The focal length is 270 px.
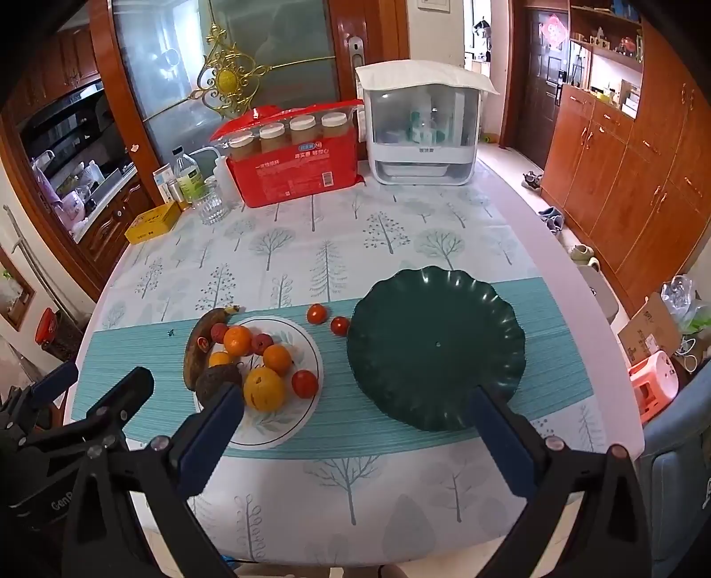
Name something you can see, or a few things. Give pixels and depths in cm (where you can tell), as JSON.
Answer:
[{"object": "white plate", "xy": [271, 429], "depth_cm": 30.4}, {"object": "pink stool", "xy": [656, 384]}, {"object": "empty green plate", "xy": [436, 347], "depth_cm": 35.4}]

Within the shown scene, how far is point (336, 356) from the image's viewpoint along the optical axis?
0.36 meters

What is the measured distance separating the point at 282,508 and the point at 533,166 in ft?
10.90

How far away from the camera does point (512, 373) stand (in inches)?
11.80

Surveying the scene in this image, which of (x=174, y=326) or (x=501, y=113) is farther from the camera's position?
(x=501, y=113)

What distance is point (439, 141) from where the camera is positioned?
50.3 centimetres

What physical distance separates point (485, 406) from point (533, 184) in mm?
2543

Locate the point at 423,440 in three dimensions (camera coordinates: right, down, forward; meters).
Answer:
(0.079, 0.159, 0.286)

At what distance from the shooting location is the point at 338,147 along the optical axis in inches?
20.48

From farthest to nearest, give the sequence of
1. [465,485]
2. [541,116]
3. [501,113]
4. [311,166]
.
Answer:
[501,113]
[541,116]
[311,166]
[465,485]

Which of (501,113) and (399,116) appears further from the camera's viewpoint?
(501,113)

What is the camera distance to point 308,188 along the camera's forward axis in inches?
22.94

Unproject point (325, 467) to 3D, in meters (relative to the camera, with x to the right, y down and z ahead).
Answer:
(-0.036, 0.187, 0.274)

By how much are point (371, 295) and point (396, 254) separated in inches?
5.07

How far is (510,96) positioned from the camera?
1.95 m

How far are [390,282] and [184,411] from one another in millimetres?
366

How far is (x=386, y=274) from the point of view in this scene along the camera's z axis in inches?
17.81

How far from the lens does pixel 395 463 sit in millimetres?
272
